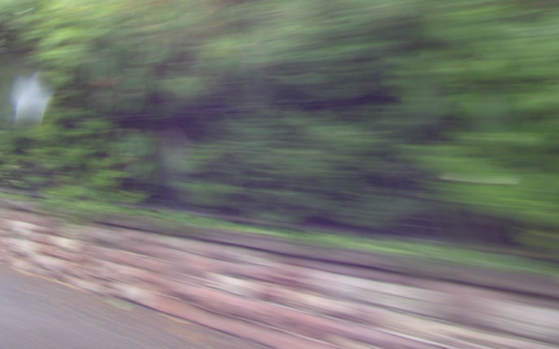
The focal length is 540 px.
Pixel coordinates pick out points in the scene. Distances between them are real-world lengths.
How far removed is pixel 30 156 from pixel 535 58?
4.80 m

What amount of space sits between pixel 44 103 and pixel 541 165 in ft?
14.5

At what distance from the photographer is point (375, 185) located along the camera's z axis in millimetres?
3250

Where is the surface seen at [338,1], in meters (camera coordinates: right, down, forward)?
(0.35, -0.99, 3.16)

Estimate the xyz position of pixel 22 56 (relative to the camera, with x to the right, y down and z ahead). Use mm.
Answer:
(-2676, -1193, 5327)

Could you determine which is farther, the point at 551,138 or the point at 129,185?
the point at 129,185

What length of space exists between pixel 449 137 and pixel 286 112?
1048 millimetres

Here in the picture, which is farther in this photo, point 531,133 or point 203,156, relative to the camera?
point 203,156

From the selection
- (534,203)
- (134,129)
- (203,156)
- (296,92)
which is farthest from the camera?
(134,129)

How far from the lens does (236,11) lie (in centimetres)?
358

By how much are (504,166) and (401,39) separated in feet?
2.64

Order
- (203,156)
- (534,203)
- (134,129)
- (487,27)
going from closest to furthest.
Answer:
(534,203)
(487,27)
(203,156)
(134,129)

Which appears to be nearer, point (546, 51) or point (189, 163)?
point (546, 51)

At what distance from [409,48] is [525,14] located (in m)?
0.56

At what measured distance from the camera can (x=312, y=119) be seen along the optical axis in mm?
3438

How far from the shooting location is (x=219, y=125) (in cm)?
419

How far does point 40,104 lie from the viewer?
512 centimetres

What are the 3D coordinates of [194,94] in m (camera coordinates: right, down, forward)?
(-0.60, -0.54, 3.71)

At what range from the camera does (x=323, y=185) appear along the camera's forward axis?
331 centimetres

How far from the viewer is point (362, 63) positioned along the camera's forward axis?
3.05m

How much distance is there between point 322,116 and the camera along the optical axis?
3314mm

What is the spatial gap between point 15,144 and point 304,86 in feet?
13.2

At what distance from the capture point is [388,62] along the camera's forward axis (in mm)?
2980
